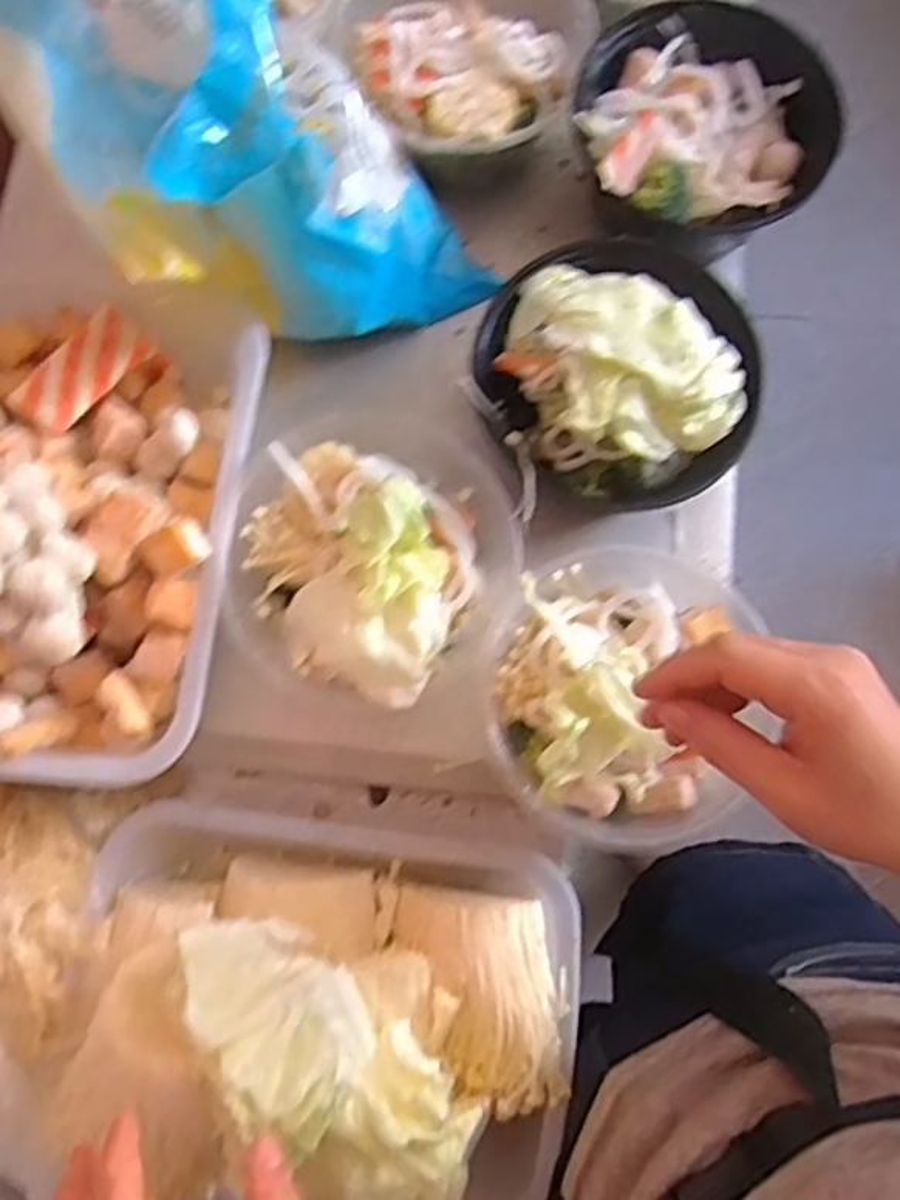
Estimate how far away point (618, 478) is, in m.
0.472
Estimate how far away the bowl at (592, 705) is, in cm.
47.6
